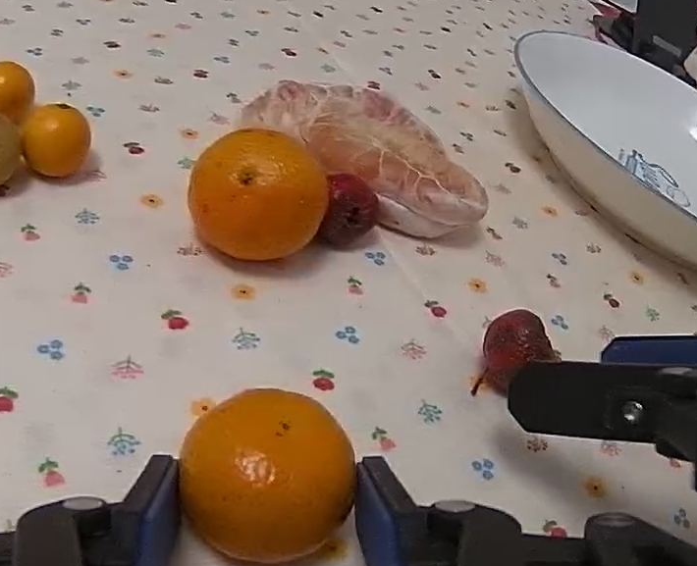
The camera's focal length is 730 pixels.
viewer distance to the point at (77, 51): 307 millimetres
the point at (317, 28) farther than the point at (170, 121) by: 114 millimetres
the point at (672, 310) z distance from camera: 303 millimetres
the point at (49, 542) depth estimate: 88 millimetres
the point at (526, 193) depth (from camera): 333 millimetres
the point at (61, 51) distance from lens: 305 millimetres
